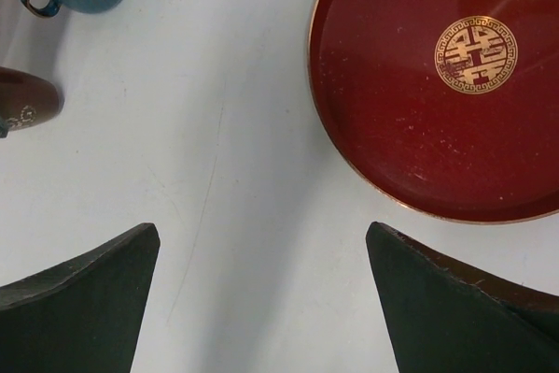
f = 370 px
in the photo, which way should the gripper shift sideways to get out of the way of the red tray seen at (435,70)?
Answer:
left
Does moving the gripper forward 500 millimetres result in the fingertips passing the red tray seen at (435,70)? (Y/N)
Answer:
Y
